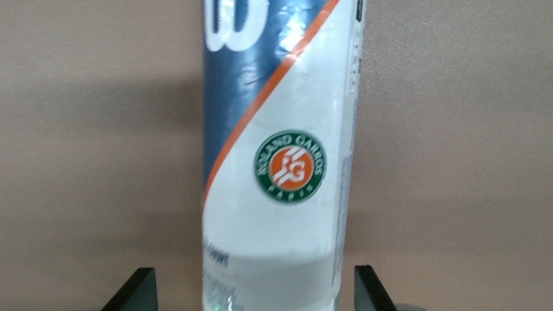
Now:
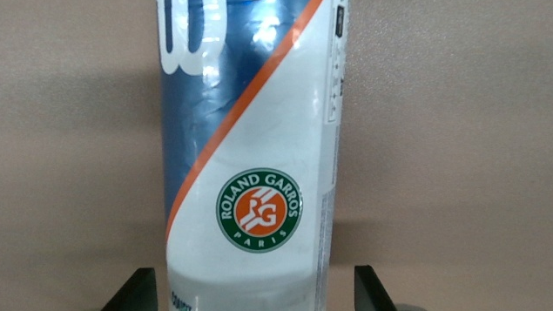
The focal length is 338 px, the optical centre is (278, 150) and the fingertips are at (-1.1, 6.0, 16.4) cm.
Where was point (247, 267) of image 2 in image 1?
[279, 218]
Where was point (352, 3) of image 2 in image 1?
out of view
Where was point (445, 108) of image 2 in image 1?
[450, 92]
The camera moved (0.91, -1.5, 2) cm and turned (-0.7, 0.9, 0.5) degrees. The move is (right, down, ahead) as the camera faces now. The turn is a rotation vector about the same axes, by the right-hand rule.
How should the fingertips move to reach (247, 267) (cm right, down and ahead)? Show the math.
Same point in image 1: (279, 218)
Lens distortion: small
With the camera's turn undone = (279, 218) rotated by (0.7, -0.9, -0.5) degrees = (274, 214)
Shift in y = 214 − 267 = -53 px
Pixels from centre = 214 − 150 = 64 px
Depth = (focal length × move down − pixels from centre × move ahead) ÷ shift = (338 × (-1.5) − 64 × 2) ÷ (-53) = (-507 − 128) ÷ (-53) = -635 ÷ (-53) = 12.0 cm
Right of the camera = (x − centre x) × depth ÷ focal length = (247 − 278) × 12.0 ÷ 338 = -1.1 cm
Down from the camera = (y − centre y) × depth ÷ focal length = (267 − 150) × 12.0 ÷ 338 = 4.2 cm
From the fingertips = (right, down, depth) − fingertips = (-1.1, 4.2, 12.0) − (-1.1, 6.0, 16.4) = (0.0, -1.8, -4.4) cm
Is that point where the fingertips would close? no
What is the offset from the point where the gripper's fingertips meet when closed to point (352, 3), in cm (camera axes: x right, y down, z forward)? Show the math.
Same point in image 1: out of view, so can't triangulate
Depth ≈ 15.9 cm
Right of the camera = (x − centre x) × depth ÷ focal length = (352 − 278) × 15.9 ÷ 338 = 3.5 cm
Down from the camera = (y − centre y) × depth ÷ focal length = (3 − 150) × 15.9 ÷ 338 = -6.9 cm
From the fingertips = (right, down, depth) − fingertips = (3.5, -6.9, 15.9) − (-1.1, 6.0, 16.4) = (4.6, -12.9, -0.5) cm
Is that point where the fingertips would close? no
